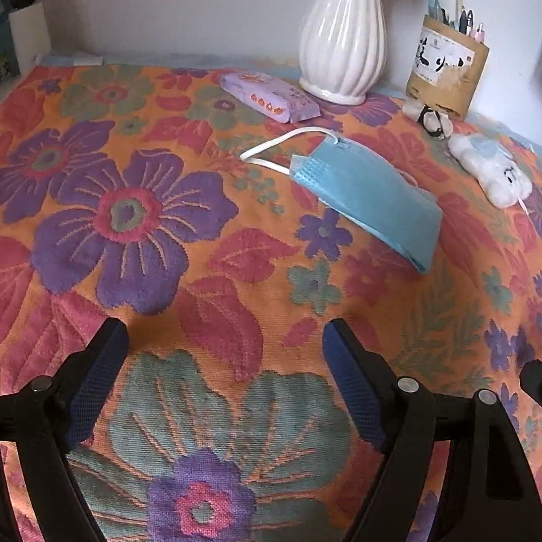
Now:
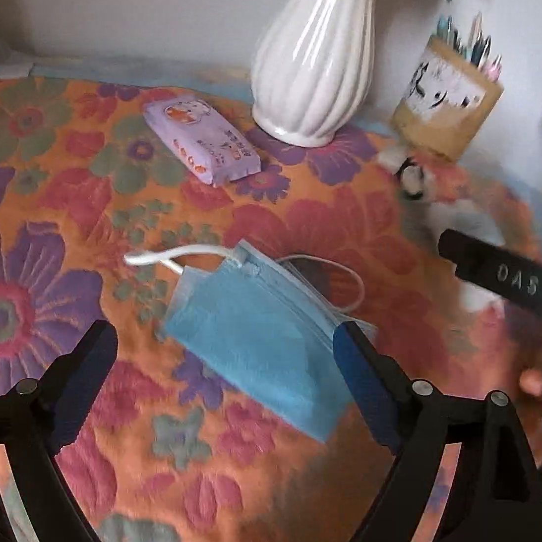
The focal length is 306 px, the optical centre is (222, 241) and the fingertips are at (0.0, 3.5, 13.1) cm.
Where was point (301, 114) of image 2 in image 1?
[341, 79]
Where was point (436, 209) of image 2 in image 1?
[455, 139]
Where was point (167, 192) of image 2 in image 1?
[255, 129]
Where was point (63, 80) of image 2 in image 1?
[137, 66]
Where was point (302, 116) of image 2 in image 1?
[341, 81]
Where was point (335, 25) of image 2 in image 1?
[356, 11]
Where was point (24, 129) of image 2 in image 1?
[110, 99]
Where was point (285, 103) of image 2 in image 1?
[328, 71]
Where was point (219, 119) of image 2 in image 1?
[282, 82]
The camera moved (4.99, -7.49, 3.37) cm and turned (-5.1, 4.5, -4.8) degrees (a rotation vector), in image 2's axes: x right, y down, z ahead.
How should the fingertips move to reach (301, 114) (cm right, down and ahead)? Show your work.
Same point in image 1: (341, 79)
Lens distortion: too large to triangulate
Depth ~ 19.9 cm
Right of the camera ~ 5.7 cm
Down from the camera ~ -9.0 cm
From the fingertips = (right, down, depth) - fingertips = (5.7, -9.0, 19.9) - (0.0, 3.5, 13.1) = (5.7, -12.5, 6.8) cm
Between the fingers? no
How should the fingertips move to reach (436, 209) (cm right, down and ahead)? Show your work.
Same point in image 1: (455, 139)
Lens distortion: too large to triangulate
Depth ~ 19.5 cm
Right of the camera ~ 16.7 cm
Down from the camera ~ -2.5 cm
From the fingertips = (right, down, depth) - fingertips = (16.7, -2.5, 19.5) - (0.0, 3.5, 13.1) = (16.7, -6.0, 6.4) cm
Between the fingers? no
